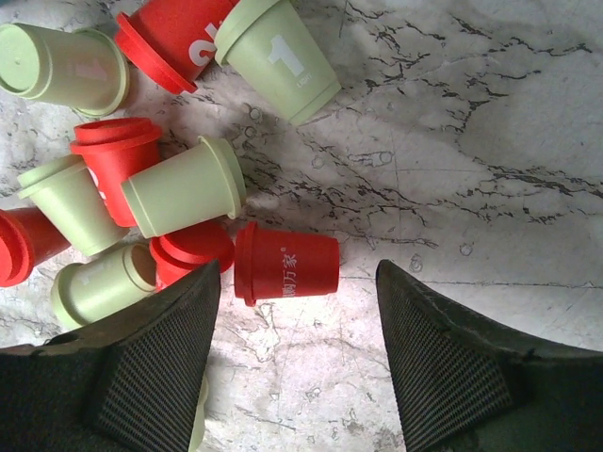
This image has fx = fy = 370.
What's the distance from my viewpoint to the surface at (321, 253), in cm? 15.0 cm
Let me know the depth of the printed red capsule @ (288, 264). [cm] 14.7 cm
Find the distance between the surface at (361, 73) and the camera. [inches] 5.9 in
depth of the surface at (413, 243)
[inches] 6.5 in
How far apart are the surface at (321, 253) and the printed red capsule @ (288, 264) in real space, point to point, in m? 0.014 m
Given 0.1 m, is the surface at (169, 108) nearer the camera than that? no
